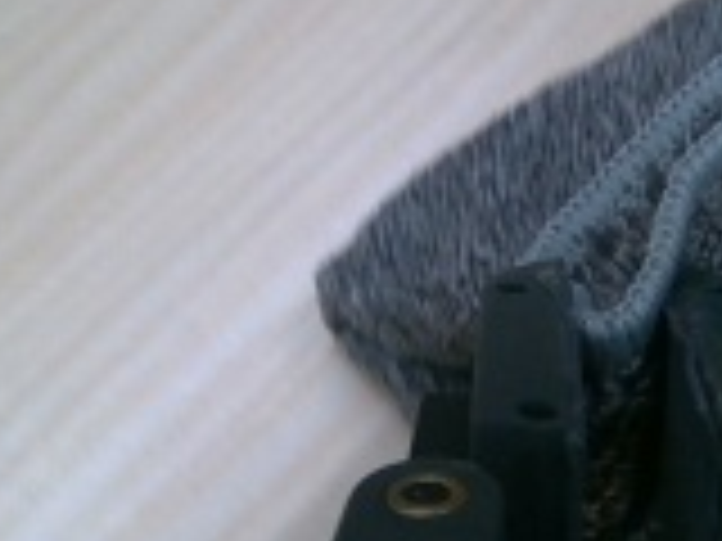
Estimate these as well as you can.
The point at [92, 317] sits 0.198 meters from the camera.
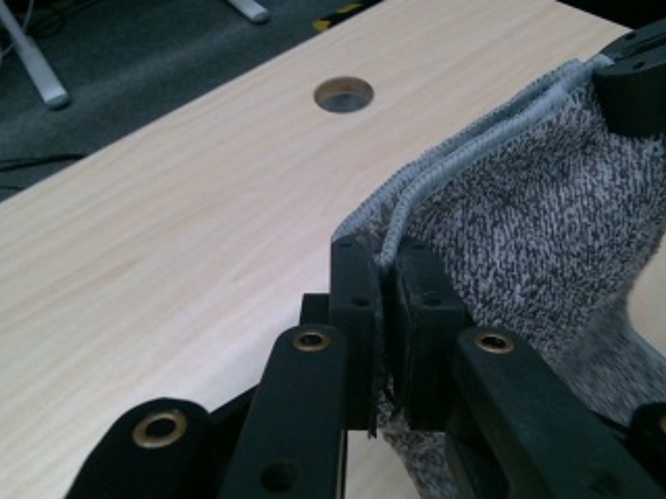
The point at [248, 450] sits 0.052 meters from the camera.
